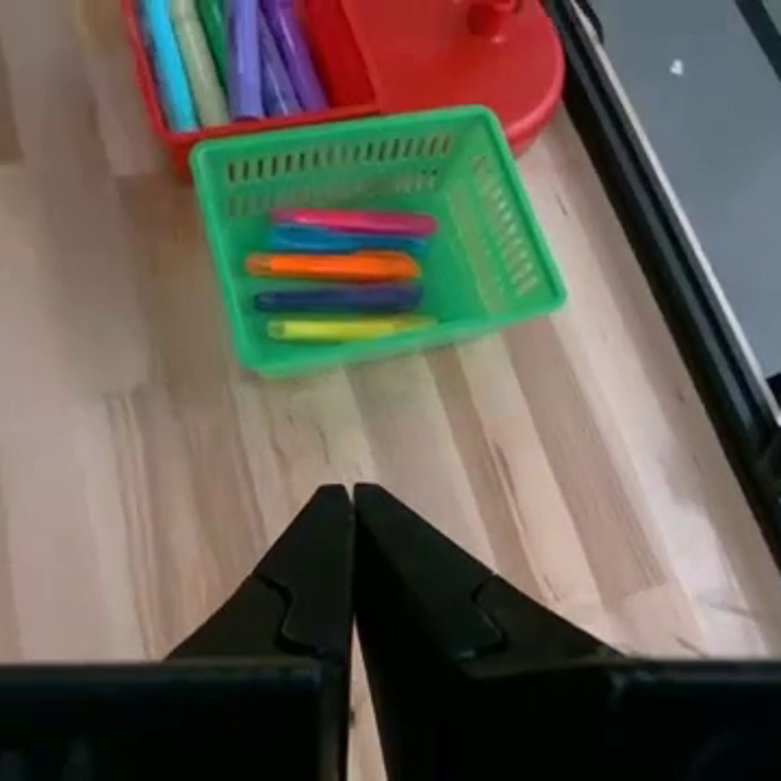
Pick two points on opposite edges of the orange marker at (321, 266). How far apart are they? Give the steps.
True size: about 8.7 cm
Opposite edges: (248, 266), (417, 266)
Size in the image = 417 - 248 = 169 px
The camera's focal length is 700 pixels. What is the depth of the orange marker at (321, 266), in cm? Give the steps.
Distance from the camera = focal length * true size / size in the image = 700 * 8.7 / 169 = 36.0 cm
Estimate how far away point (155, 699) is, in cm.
3.5
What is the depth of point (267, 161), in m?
0.335
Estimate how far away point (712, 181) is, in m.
1.525
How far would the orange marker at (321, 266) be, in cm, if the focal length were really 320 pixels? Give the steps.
Distance from the camera = focal length * true size / size in the image = 320 * 8.7 / 169 = 16.5 cm
